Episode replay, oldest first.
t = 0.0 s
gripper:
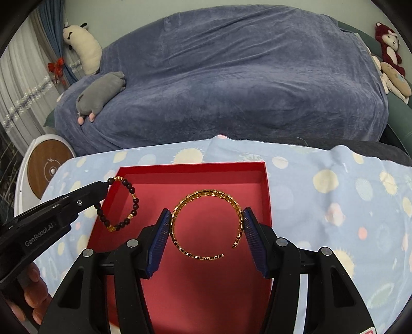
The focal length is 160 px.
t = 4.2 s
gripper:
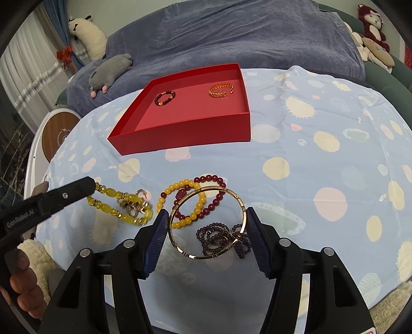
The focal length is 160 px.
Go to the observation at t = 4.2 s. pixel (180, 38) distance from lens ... 90.2cm
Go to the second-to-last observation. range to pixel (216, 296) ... 14.9cm
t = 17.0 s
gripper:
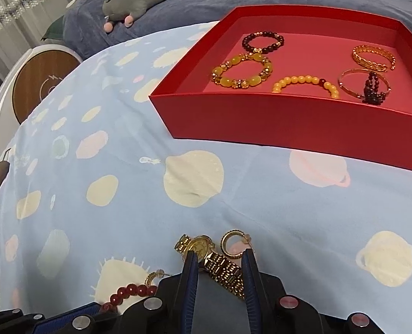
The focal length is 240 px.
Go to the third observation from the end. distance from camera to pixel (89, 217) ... 26.2cm
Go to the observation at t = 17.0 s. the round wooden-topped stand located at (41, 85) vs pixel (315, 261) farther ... the round wooden-topped stand located at (41, 85)
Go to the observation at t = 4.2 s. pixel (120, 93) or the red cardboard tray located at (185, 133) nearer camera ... the red cardboard tray located at (185, 133)
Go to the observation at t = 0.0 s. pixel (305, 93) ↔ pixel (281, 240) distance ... 72.9cm
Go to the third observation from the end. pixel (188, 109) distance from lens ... 67.8cm
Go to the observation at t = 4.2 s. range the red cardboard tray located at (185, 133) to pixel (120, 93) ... 98.6cm
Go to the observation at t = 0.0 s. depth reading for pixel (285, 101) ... 58.3cm
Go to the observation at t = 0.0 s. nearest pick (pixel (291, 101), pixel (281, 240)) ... pixel (281, 240)
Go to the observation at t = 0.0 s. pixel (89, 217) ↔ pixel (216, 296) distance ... 29.0cm
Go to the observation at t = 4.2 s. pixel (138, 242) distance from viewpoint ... 7.8cm
